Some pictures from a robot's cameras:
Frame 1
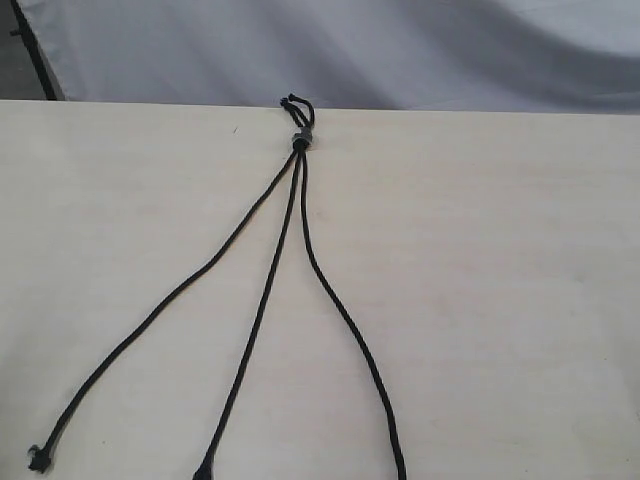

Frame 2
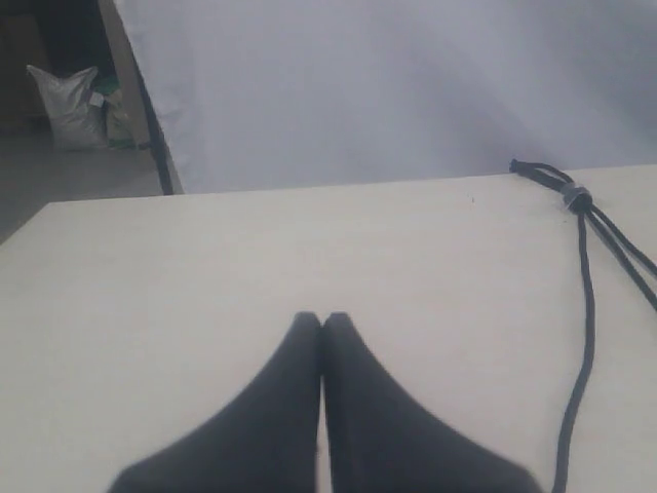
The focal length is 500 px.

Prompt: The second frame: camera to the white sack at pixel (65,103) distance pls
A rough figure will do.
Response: 213 cm

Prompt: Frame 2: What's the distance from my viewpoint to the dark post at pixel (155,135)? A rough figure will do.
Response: 83 cm

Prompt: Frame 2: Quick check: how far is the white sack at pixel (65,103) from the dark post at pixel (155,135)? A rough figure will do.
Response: 158 cm

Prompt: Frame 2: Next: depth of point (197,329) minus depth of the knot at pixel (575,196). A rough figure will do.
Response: -11 cm

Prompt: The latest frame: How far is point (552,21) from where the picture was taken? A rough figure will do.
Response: 72 cm

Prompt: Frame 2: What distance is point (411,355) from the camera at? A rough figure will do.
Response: 39 cm

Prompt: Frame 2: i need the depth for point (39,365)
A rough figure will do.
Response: 40 cm

